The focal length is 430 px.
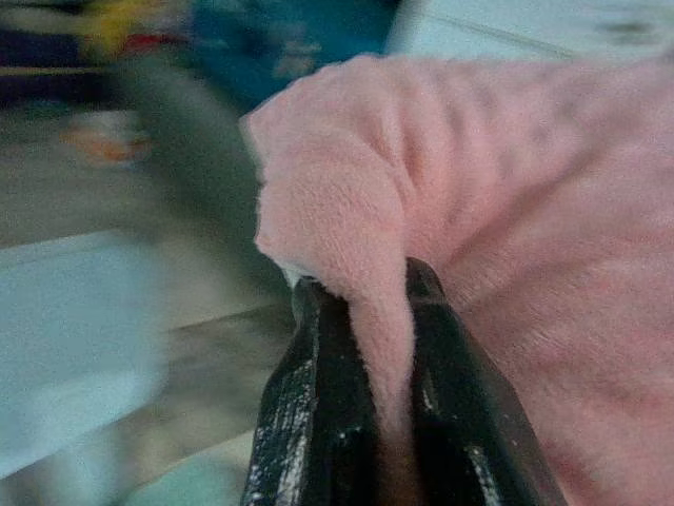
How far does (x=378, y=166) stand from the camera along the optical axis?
8.9cm

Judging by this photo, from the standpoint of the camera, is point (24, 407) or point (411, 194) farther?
point (24, 407)

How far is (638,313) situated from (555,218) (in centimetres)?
3.1

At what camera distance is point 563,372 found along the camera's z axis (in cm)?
7.9

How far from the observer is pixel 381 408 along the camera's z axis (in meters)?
0.061

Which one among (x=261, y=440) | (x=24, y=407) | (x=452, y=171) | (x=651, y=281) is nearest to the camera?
(x=261, y=440)

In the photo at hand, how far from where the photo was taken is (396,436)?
6.1 cm

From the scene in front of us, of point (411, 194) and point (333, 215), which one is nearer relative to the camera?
point (333, 215)

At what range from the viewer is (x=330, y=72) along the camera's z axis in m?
0.150

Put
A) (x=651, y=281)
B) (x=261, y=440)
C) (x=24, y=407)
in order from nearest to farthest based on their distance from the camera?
(x=261, y=440), (x=651, y=281), (x=24, y=407)

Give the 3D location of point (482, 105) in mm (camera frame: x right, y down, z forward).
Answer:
(43, -45, 131)

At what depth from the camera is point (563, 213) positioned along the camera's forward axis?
0.105 metres

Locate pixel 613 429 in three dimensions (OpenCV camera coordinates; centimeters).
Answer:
(4.5, 2.9, 7.1)

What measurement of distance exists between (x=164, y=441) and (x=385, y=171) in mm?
944

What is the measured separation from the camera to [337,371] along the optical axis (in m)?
0.061

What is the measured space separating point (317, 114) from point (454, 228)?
0.156ft

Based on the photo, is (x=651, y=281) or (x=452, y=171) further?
(x=452, y=171)

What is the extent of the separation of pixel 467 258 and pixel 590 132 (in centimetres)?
6.1

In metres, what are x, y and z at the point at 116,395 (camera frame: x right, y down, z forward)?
(-0.221, 0.138, 0.421)

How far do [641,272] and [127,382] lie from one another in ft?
1.465

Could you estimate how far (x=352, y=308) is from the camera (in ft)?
0.220

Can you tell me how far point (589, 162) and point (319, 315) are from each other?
0.093 meters

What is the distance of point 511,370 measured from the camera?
8.4 centimetres
